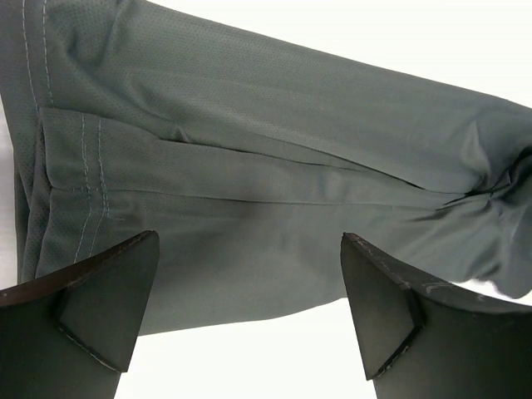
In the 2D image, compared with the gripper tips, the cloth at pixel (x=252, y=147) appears higher.
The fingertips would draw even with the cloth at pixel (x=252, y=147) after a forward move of 2.8 inches.
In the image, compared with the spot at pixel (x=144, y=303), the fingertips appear higher.
